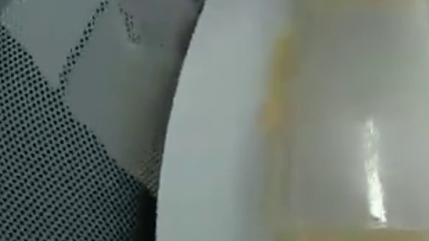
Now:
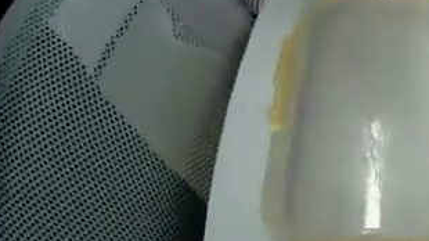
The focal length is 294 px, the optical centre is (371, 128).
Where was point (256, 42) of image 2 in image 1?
[203, 30]
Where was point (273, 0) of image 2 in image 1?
out of view
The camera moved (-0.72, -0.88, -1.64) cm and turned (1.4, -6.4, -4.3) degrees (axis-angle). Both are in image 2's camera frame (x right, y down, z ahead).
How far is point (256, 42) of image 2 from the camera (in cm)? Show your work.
Same point in image 1: (203, 30)
Lens distortion: too large to triangulate
Depth ≈ 22.8 cm
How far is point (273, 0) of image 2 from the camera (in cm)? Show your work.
Same point in image 1: out of view, so can't triangulate
Depth ≈ 25.3 cm
